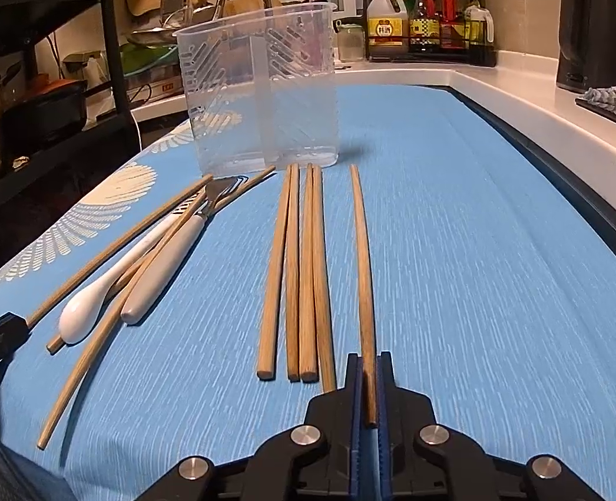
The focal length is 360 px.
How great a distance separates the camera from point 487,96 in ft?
1.423

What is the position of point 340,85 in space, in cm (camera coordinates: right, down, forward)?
(6.1, -36.7, 74.4)

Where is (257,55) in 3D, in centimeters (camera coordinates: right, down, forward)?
(-5.1, -17.2, 28.8)

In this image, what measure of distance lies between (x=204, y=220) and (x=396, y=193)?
0.454 ft

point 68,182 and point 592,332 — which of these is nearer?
point 592,332

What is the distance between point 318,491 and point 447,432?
0.033m

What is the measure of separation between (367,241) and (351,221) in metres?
0.028

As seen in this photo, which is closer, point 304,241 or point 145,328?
point 145,328

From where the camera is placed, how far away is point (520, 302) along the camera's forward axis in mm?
143

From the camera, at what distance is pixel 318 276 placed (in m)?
0.179

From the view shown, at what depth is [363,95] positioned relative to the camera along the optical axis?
24.76 inches

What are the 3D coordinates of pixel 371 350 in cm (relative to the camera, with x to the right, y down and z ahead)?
(2.4, 3.9, 13.6)

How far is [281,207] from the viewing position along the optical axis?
0.255 meters

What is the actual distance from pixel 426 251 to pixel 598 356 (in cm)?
10.6

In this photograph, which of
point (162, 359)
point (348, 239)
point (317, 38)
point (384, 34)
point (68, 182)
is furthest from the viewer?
point (384, 34)

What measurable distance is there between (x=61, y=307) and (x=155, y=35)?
1.201m

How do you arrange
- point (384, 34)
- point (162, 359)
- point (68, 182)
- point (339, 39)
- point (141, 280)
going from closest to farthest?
point (162, 359) < point (141, 280) < point (68, 182) < point (384, 34) < point (339, 39)

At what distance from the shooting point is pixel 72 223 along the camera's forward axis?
31.9 centimetres

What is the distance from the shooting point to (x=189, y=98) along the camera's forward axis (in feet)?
1.046

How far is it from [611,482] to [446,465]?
70 mm

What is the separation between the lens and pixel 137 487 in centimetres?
10.0

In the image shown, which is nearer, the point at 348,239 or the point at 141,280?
the point at 141,280

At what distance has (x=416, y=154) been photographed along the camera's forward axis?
1.073ft
